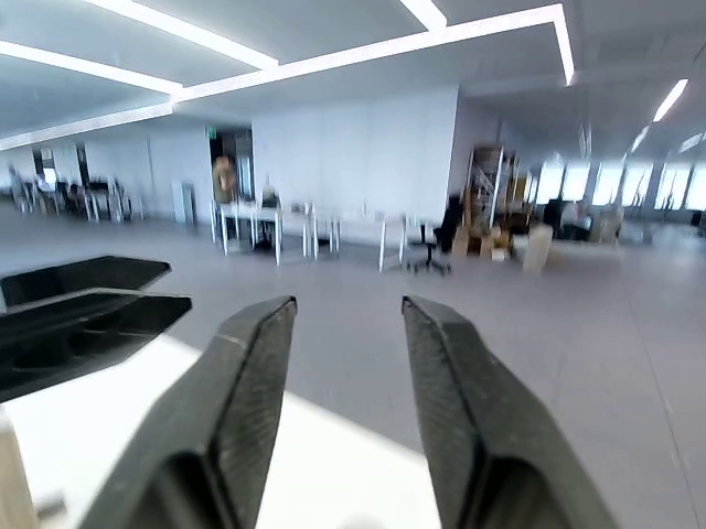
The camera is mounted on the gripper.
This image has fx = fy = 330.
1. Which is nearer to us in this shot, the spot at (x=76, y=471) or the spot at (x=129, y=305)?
spot at (x=129, y=305)
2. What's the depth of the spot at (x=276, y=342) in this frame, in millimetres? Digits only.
79
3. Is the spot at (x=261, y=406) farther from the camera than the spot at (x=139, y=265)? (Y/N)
N
